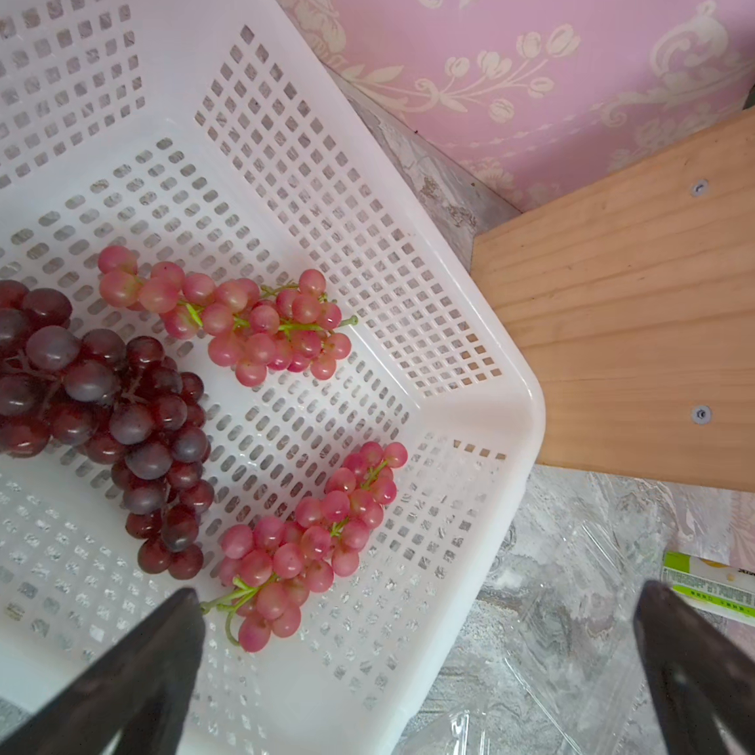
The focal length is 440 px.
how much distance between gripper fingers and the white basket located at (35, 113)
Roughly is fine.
About 27 cm straight-line.
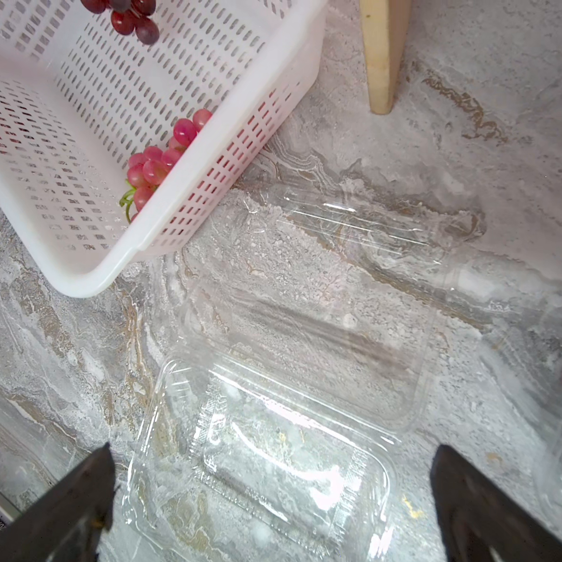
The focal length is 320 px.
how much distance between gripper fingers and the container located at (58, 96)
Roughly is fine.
About 43 cm straight-line.
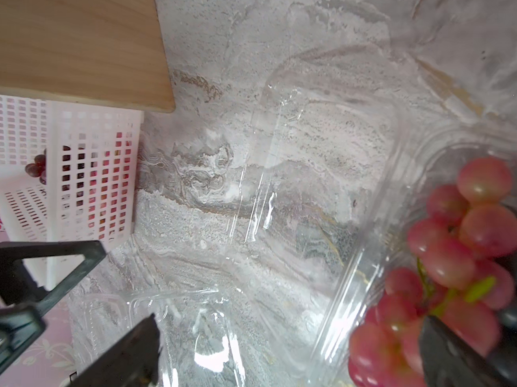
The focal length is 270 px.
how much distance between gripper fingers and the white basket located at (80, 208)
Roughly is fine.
About 31 cm straight-line.
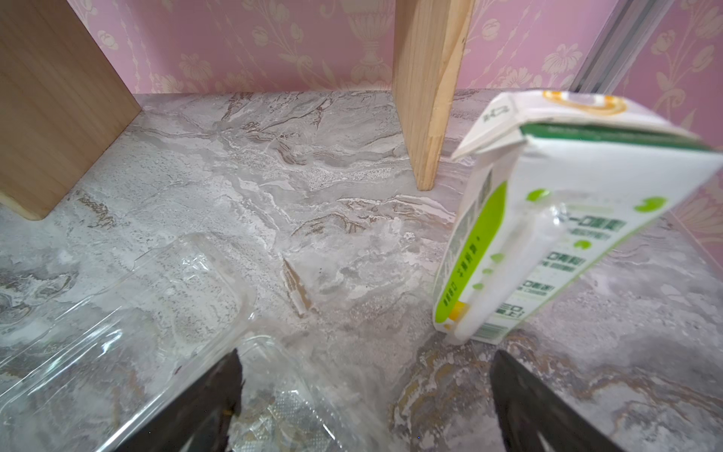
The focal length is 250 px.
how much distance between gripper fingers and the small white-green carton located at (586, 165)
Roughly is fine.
About 9 cm straight-line.
